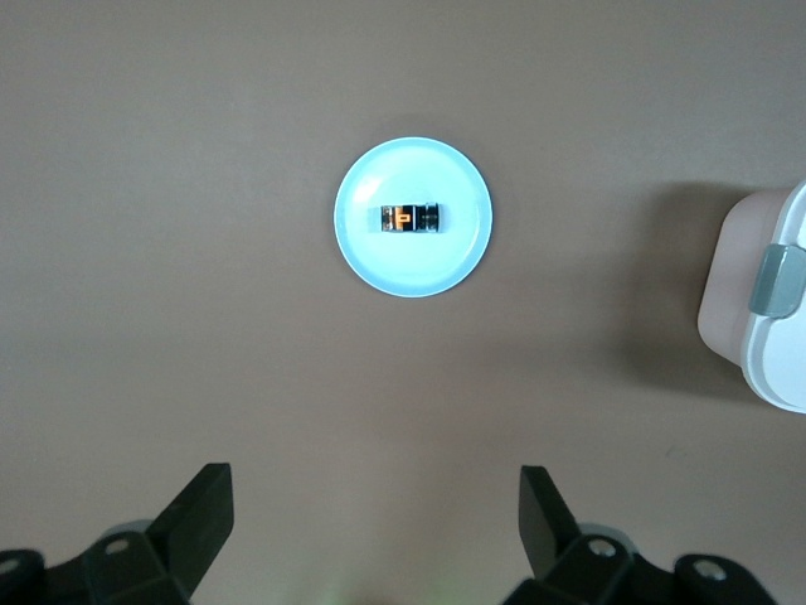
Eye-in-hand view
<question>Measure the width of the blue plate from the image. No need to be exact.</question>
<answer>19 cm</answer>
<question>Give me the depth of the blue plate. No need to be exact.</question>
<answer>58 cm</answer>
